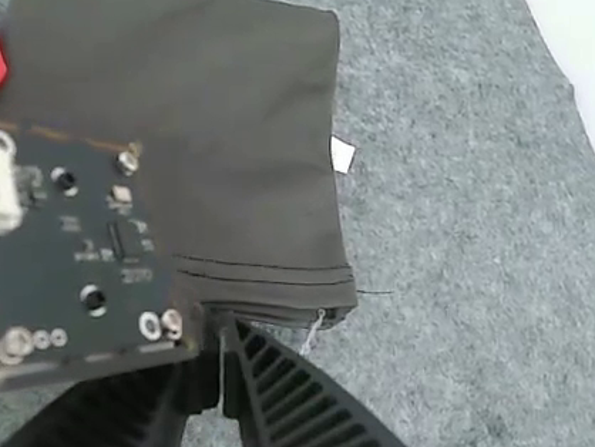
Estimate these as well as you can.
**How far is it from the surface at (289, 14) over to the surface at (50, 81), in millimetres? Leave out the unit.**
123

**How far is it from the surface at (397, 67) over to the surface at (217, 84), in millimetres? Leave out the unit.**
150

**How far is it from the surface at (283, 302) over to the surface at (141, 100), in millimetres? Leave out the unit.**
100

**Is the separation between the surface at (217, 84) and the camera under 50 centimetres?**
yes

